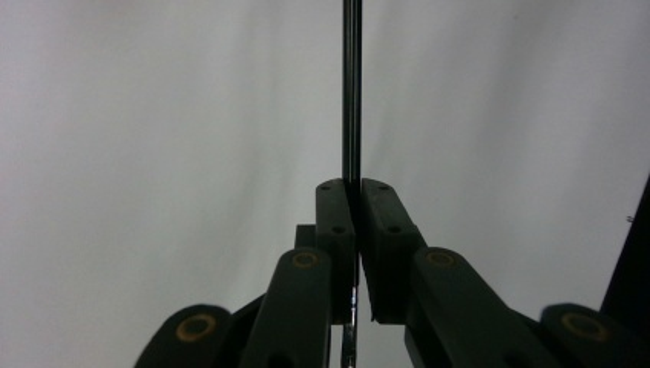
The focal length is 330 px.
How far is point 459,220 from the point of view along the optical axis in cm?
17.3

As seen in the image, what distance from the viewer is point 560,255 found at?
0.571ft

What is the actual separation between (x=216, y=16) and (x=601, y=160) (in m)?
0.213

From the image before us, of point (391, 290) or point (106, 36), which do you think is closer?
point (391, 290)

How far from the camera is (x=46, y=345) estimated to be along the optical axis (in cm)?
17.1

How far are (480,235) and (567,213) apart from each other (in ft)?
0.157

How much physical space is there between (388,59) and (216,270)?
14.0cm

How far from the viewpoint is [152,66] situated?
0.167 meters

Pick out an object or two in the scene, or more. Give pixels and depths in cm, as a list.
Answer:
- rod (351,92): 9.1 cm

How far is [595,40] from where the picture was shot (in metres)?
0.171

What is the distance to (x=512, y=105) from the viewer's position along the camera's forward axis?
17.1 cm

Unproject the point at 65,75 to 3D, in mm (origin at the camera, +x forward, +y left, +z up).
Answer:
(166, 131, 54)

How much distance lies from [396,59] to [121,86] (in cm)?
14.0

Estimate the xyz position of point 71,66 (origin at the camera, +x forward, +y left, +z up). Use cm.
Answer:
(16.6, 12.7, 5.9)

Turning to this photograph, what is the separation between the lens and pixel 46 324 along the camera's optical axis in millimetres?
171

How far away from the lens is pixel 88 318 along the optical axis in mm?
171

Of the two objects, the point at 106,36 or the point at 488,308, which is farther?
the point at 106,36
